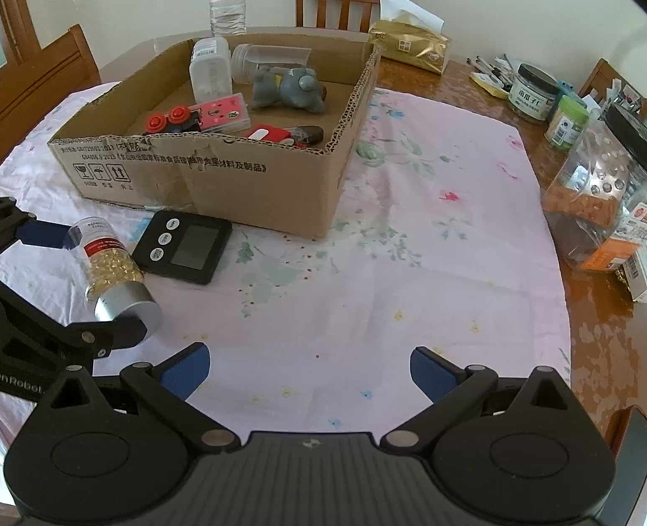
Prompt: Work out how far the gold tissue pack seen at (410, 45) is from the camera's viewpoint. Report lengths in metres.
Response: 0.392m

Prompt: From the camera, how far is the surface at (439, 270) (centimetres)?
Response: 21.1cm

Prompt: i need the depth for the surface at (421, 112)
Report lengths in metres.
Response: 0.329m

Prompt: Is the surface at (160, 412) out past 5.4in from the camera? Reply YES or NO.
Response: NO

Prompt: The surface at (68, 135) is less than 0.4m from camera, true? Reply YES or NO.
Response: YES

